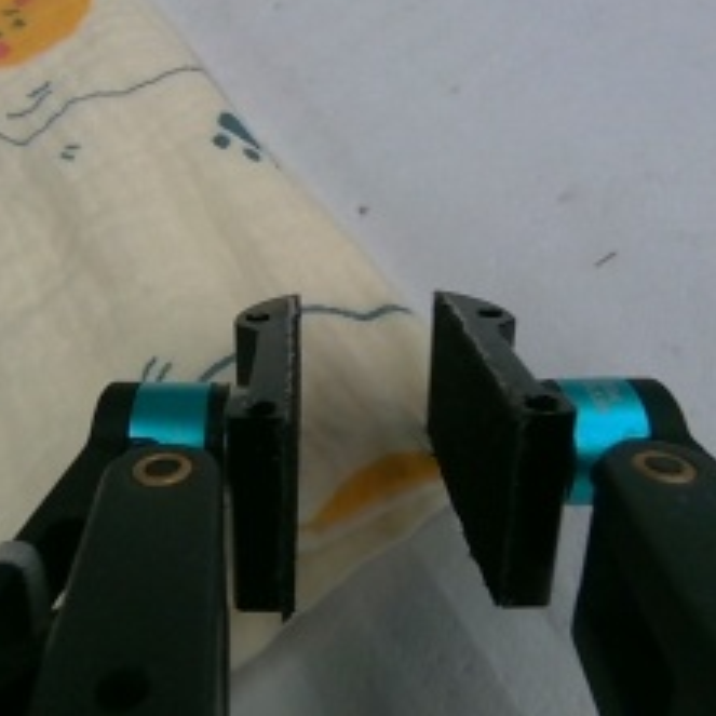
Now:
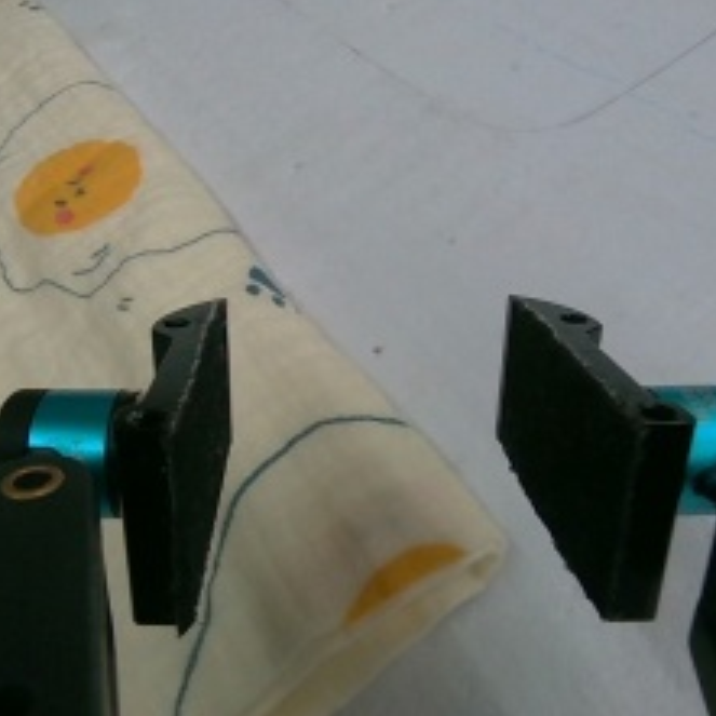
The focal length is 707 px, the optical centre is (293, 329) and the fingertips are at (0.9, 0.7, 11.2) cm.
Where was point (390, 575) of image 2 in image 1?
[368, 477]
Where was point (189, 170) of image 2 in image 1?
out of view
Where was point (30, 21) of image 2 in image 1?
out of view
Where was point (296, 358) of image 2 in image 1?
[271, 227]
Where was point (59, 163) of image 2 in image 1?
out of view
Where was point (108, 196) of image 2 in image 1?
[50, 26]
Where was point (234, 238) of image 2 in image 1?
[201, 77]
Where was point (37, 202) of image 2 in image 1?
out of view
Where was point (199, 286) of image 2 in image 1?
[159, 136]
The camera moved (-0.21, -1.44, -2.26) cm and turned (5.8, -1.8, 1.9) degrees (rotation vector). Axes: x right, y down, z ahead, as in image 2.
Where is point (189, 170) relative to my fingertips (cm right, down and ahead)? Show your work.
Same point in image 1: out of view, so can't triangulate
Estimated depth ≈ 19.0 cm
Right of the camera = (x - centre x) * depth / focal length = (189 - 293) * 19.0 / 707 = -2.8 cm
Down from the camera = (y - centre y) * depth / focal length = (170 - 329) * 19.0 / 707 = -4.3 cm
Offset = (right, down, depth) - fingertips = (-2.8, -4.3, 19.0) - (0.9, 0.7, 11.2) = (-3.7, -5.0, 7.8) cm
Between the fingers? no
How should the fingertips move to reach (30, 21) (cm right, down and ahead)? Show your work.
Same point in image 1: out of view, so can't triangulate
Estimated depth ≈ 25.0 cm
Right of the camera = (x - centre x) * depth / focal length = (30 - 293) * 25.0 / 707 = -9.3 cm
Down from the camera = (y - centre y) * depth / focal length = (21 - 329) * 25.0 / 707 = -10.9 cm
Offset = (right, down, depth) - fingertips = (-9.3, -10.9, 25.0) - (0.9, 0.7, 11.2) = (-10.2, -11.6, 13.8) cm
Between the fingers? no
